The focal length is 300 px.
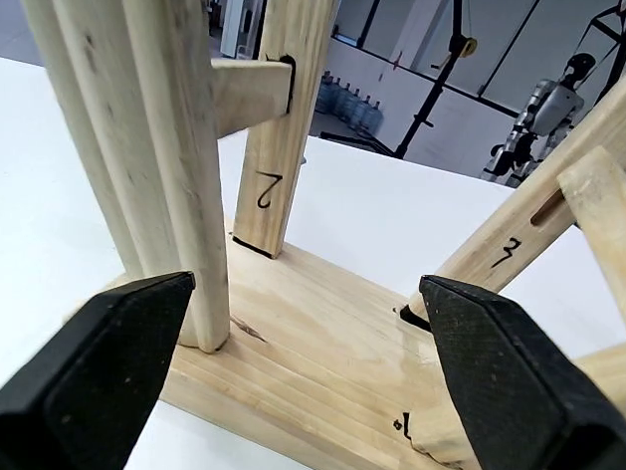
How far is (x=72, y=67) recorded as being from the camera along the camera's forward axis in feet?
0.237

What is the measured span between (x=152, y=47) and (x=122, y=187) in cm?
4.0

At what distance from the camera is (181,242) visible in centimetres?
9.9

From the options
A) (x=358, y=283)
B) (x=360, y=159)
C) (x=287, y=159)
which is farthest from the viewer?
(x=360, y=159)

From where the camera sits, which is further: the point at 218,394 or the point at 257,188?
the point at 257,188

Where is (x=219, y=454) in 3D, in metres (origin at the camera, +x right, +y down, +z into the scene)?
(-0.044, 0.103, 0.135)

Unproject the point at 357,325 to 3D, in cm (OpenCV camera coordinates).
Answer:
(3.1, 6.2, 20.2)

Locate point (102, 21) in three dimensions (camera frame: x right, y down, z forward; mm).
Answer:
(-44, -45, 66)

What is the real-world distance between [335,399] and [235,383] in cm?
5.1

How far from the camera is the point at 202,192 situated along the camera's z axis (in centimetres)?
9.1

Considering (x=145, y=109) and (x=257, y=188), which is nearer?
(x=145, y=109)

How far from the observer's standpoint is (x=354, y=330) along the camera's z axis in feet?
0.646

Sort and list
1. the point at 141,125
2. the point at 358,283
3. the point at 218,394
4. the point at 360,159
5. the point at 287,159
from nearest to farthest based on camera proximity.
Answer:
the point at 141,125
the point at 218,394
the point at 287,159
the point at 358,283
the point at 360,159

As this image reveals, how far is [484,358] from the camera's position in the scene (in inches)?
2.51

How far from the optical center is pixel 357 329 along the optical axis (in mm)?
199

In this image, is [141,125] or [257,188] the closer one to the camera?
[141,125]

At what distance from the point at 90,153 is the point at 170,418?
122 millimetres

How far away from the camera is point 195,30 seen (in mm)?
78

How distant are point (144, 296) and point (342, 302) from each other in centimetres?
16.3

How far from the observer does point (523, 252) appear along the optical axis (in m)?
0.174

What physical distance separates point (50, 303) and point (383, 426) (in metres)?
0.191

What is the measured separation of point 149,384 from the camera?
0.232ft
